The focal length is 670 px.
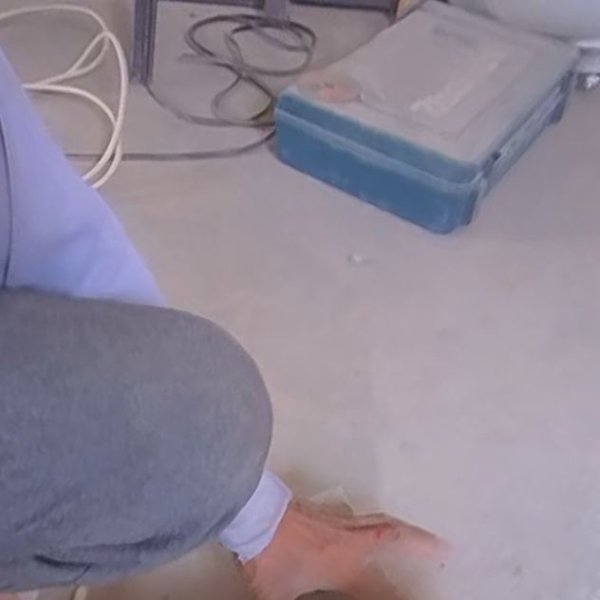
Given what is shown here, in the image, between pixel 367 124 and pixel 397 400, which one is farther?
pixel 367 124

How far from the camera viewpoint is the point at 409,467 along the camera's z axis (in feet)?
2.183

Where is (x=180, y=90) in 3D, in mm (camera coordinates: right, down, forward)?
(-197, -342, 1119)

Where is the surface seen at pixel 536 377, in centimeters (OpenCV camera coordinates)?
(27.1, 9.0, 76.7)

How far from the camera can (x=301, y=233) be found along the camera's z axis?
89.9 centimetres

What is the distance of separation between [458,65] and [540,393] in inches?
20.64

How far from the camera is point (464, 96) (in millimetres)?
954

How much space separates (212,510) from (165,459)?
0.112 feet

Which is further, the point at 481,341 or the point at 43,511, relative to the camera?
the point at 481,341

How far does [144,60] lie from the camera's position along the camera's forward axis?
1.109 metres

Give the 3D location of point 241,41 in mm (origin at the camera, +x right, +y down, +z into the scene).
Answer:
(-106, -460, 1226)

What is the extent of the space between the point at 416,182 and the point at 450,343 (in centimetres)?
22.2

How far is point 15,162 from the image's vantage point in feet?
1.010

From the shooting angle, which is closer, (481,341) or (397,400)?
(397,400)

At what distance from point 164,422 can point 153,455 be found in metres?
0.015

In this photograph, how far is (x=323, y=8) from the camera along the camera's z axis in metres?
1.296

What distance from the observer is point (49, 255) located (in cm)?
35.2

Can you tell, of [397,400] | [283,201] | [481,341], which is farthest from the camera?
[283,201]

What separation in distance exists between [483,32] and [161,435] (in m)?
1.004

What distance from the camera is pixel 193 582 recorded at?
0.563 metres

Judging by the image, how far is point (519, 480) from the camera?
0.666 m

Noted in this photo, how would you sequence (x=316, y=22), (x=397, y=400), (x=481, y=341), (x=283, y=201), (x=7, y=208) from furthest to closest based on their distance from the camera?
(x=316, y=22) > (x=283, y=201) > (x=481, y=341) > (x=397, y=400) > (x=7, y=208)

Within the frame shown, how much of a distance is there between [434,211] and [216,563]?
0.541 metres
